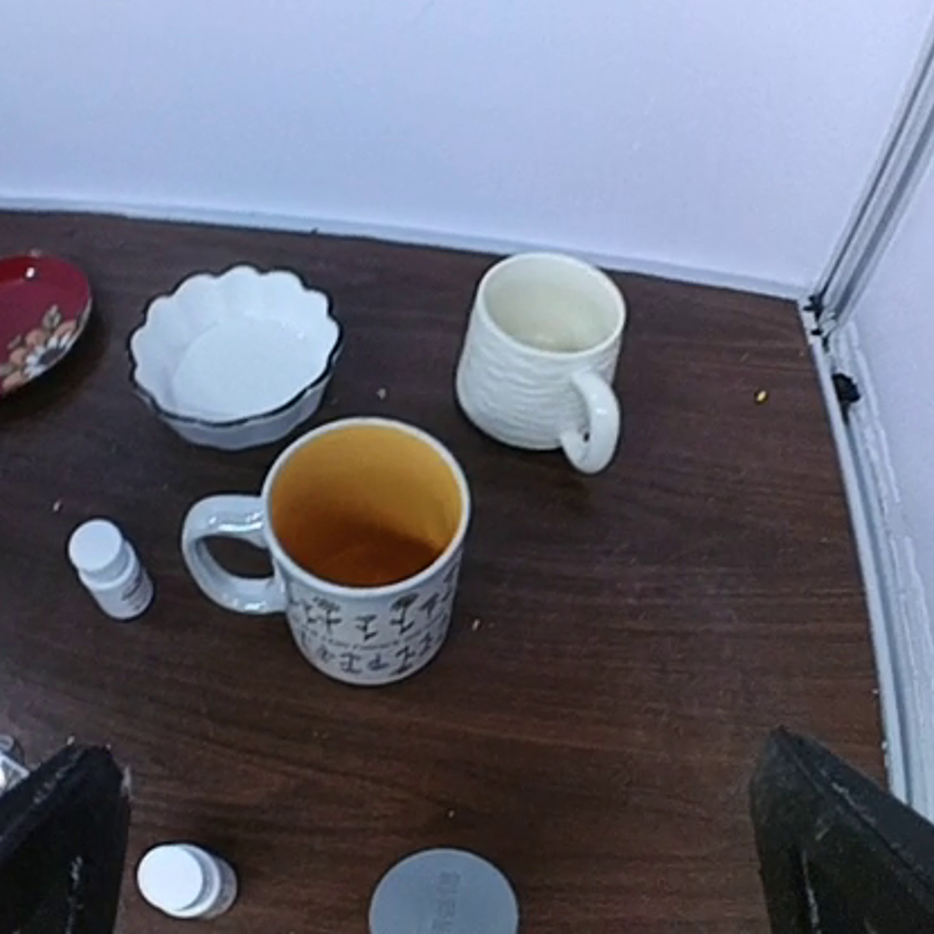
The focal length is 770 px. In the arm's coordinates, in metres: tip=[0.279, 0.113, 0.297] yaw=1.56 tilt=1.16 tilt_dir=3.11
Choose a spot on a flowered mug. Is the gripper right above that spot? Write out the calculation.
Flowered mug: at (358, 516)
Spot straight below the gripper: (417, 897)
Error right in the picture ≈ -0.028 m
Error up in the picture ≈ 0.182 m
Picture right, in the arm's axes = (cos(yaw), sin(yaw)) = (cos(1.56), sin(1.56)) = (0.011, 1.000)
Picture up, in the arm's axes = (-sin(yaw), cos(yaw)) = (-1.000, 0.011)
Move = error right * picture right + error up * picture up = -0.028 * (0.011, 1.000) + 0.182 * (-1.000, 0.011) = (-0.182, -0.026) m
Goal = tip + move = (0.279, 0.113) + (-0.182, -0.026) = (0.097, 0.087) m
Distance to move = sqrt((-0.182)^2 + (-0.026)^2) = 0.184 m
Lined up (within 0.02 m)? 0.184 >= 0.02, so no
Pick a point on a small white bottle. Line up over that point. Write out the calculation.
Small white bottle: at (109, 568)
Spot straight below the gripper: (417, 897)
Error right in the picture ≈ -0.156 m
Error up in the picture ≈ 0.152 m
Picture right, in the arm's axes = (cos(yaw), sin(yaw)) = (cos(1.56), sin(1.56)) = (0.011, 1.000)
Picture up, in the arm's axes = (-sin(yaw), cos(yaw)) = (-1.000, 0.011)
Move = error right * picture right + error up * picture up = -0.156 * (0.011, 1.000) + 0.152 * (-1.000, 0.011) = (-0.154, -0.154) m
Goal = tip + move = (0.279, 0.113) + (-0.154, -0.154) = (0.125, -0.041) m
Distance to move = sqrt((-0.154)^2 + (-0.154)^2) = 0.218 m
Already lined up (within 0.02 m)? 0.218 >= 0.02, so no
